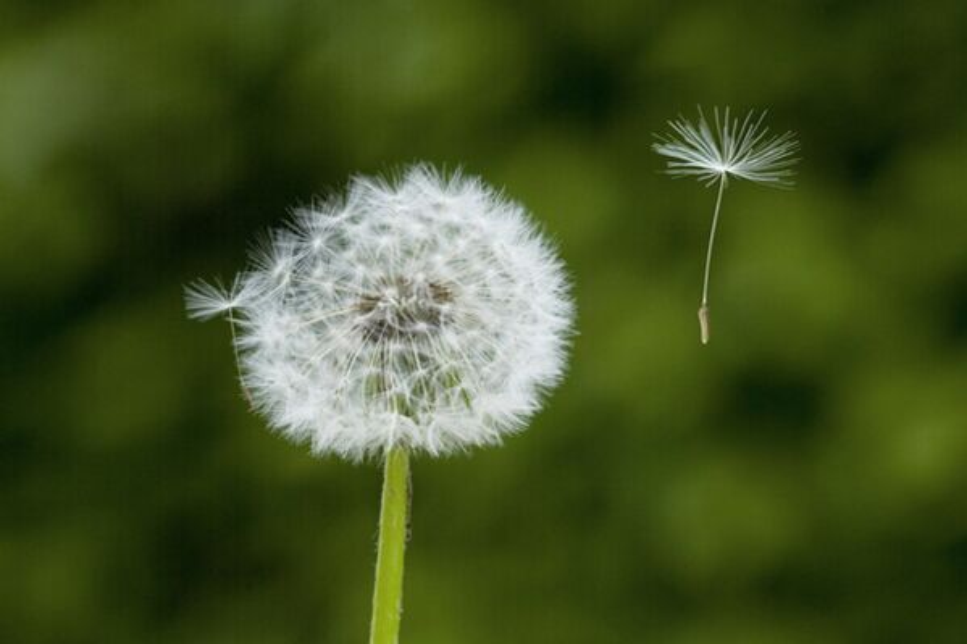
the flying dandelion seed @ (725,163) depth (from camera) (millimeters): 243
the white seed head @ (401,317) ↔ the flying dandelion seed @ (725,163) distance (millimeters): 43
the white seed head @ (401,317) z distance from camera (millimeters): 224
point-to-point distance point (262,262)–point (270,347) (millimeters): 9
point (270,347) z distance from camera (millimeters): 240
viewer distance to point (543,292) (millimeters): 240
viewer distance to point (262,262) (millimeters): 242
